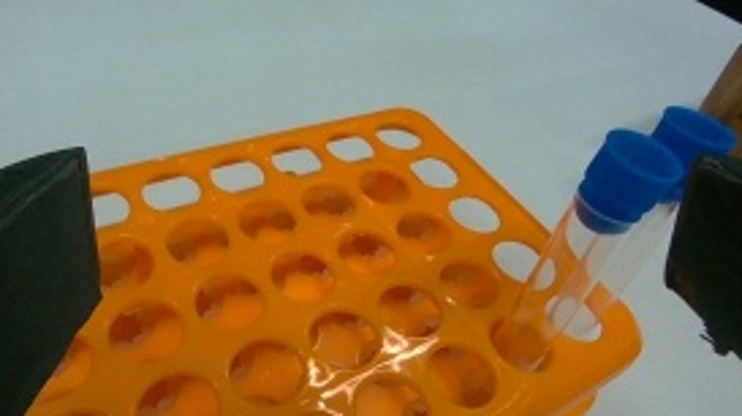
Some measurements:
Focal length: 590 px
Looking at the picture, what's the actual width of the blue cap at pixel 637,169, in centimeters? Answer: 1.5 cm.
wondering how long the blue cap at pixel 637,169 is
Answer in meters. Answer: 0.024 m.
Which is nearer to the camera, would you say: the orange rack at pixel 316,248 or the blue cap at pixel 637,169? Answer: The blue cap.
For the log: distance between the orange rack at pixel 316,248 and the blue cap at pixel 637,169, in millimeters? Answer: 92 mm.
